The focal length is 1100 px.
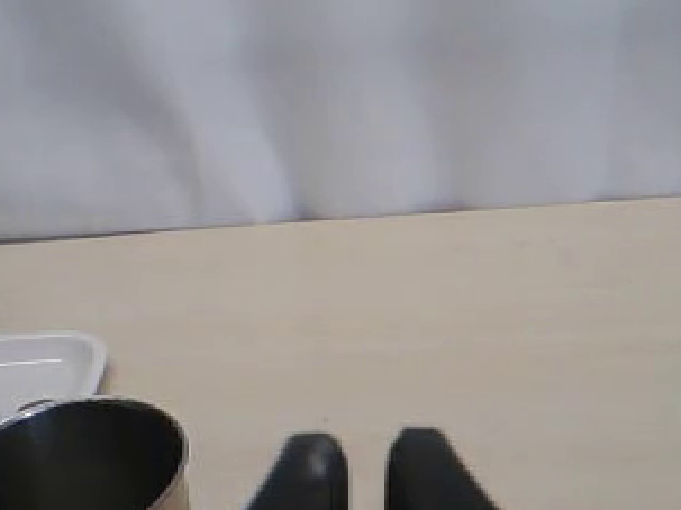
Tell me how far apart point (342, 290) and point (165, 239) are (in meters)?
0.149

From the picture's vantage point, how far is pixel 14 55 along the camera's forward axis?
26.75 inches

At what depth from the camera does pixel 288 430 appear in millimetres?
510

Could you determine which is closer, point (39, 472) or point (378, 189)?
point (39, 472)

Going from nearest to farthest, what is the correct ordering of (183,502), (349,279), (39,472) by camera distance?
(183,502) < (39,472) < (349,279)

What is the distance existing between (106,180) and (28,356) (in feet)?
0.553

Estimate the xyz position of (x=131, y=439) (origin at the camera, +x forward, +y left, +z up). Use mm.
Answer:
(394, 75, -66)

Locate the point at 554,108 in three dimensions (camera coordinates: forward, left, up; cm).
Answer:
(68.6, -13.2, 9.0)

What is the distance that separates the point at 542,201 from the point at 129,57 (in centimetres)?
27.6

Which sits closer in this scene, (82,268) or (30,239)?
(82,268)

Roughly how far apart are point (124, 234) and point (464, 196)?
0.734 feet

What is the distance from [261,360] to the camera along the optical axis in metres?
0.568

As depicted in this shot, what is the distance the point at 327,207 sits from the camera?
721 mm

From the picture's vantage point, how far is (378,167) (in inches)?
27.82

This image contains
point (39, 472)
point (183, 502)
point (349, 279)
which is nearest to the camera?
point (183, 502)

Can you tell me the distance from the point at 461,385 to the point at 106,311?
21.9cm

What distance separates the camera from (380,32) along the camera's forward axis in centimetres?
66.6

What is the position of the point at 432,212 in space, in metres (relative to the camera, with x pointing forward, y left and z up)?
(0.720, -0.060, 0.028)

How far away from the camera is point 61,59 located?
0.680 m

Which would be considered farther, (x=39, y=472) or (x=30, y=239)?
(x=30, y=239)

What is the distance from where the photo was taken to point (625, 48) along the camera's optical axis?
66.8cm

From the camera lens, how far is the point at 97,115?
27.41 inches
